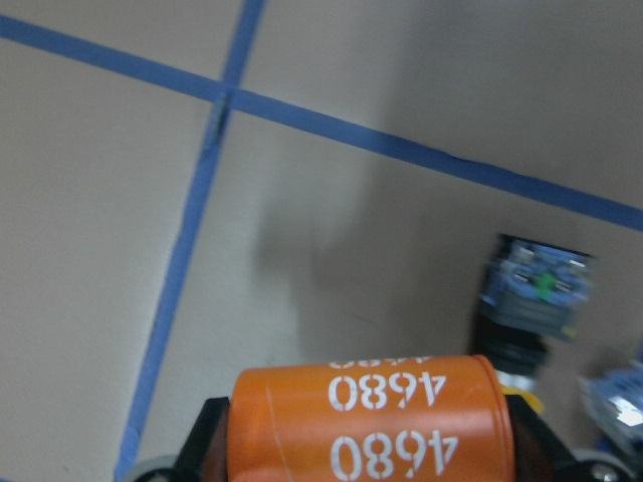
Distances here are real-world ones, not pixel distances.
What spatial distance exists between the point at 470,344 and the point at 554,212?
0.08 m

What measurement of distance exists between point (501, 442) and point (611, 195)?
15.0cm

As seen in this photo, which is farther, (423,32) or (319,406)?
(423,32)

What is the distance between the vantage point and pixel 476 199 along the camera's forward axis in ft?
0.74

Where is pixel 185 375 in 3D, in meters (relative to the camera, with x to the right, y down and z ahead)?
(-0.073, 0.069, 0.243)

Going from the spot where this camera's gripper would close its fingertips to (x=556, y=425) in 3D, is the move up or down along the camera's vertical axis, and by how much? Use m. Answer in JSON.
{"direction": "down", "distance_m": 0.038}

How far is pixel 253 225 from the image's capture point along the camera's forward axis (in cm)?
23.0

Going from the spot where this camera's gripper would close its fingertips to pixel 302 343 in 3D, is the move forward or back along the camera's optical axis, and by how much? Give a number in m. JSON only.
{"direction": "forward", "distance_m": 0.078}

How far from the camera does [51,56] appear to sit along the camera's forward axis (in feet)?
0.72

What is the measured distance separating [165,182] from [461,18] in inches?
6.25

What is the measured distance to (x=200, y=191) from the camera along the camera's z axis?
8.98 inches

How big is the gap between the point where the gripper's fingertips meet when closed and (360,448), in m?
0.03

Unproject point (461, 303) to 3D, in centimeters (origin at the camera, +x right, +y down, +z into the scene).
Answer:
(6.9, 3.0, 23.3)

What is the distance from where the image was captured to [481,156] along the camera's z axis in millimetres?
221

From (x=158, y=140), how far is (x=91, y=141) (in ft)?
0.11

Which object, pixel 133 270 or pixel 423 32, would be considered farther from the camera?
pixel 133 270

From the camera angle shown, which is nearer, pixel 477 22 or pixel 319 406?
pixel 319 406

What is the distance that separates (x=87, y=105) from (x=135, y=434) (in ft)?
0.56

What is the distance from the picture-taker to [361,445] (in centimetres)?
12.8

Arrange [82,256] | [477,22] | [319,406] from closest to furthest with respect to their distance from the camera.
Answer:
[319,406], [477,22], [82,256]

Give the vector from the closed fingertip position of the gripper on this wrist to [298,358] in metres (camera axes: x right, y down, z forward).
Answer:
(-0.026, 0.002, 0.080)

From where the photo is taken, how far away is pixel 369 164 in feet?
0.73

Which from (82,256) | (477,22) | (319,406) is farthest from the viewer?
(82,256)

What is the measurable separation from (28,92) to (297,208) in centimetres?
14.1

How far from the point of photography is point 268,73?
219 millimetres

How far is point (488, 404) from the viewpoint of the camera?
0.13 m

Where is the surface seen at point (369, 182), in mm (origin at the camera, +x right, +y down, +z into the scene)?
(22, -29, 225)
